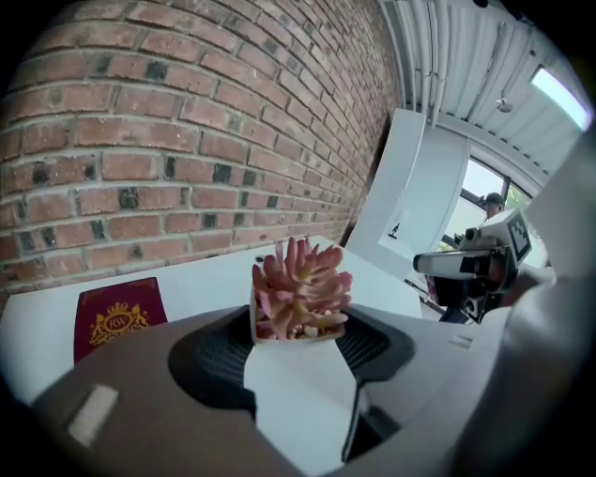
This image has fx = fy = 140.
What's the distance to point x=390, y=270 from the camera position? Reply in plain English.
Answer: The depth is 41.3 in.
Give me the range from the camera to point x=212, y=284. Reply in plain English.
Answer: Close to 11.3 in.
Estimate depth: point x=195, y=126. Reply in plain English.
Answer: The depth is 7.5 in.
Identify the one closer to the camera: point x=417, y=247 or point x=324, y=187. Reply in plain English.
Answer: Point x=324, y=187 is closer.
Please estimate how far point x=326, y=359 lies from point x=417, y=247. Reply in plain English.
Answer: Roughly 89.6 in.
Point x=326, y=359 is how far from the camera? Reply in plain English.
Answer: It's 8.4 in away.
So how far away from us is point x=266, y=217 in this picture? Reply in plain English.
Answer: 18.0 in or so.
